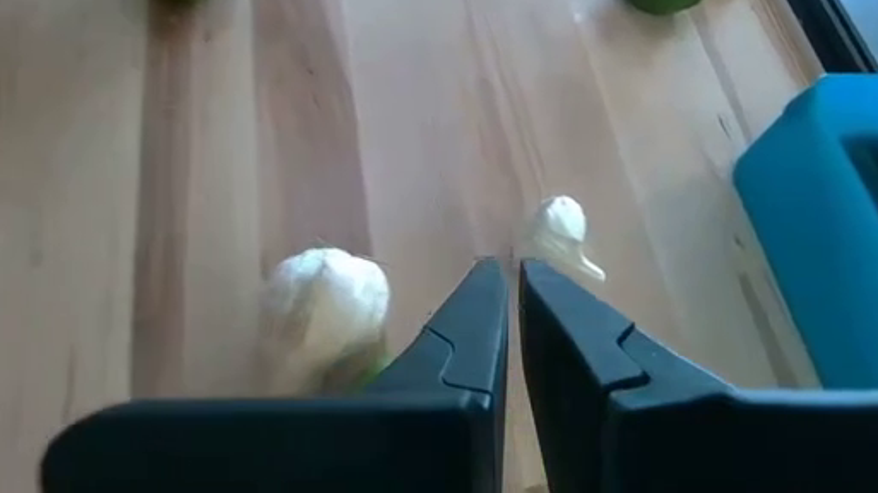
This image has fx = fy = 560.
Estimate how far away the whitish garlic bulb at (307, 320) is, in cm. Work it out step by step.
Actual size ≈ 4.1 cm
Opposite edges: (261, 320), (387, 320)
Apparent size = 387 − 261 = 126 px
Distance from the camera = focal length × actual size / apparent size = 560 × 4.1 / 126 = 18.2 cm
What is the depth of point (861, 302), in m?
0.235
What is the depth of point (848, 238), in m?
0.237
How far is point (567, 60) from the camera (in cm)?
30.9
